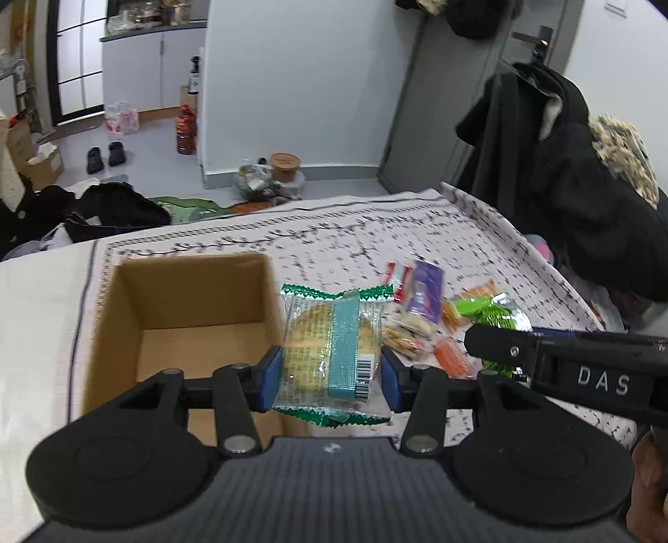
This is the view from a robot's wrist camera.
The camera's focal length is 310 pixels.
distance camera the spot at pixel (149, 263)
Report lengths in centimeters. About 25.5 centimeters from the camera.
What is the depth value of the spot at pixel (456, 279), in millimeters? The spot at pixel (456, 279) sits about 432 millimeters away.
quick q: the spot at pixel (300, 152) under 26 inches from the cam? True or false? False.
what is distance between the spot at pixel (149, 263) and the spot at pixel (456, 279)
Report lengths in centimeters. 39.6 centimeters or so.
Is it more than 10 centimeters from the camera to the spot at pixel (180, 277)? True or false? True.
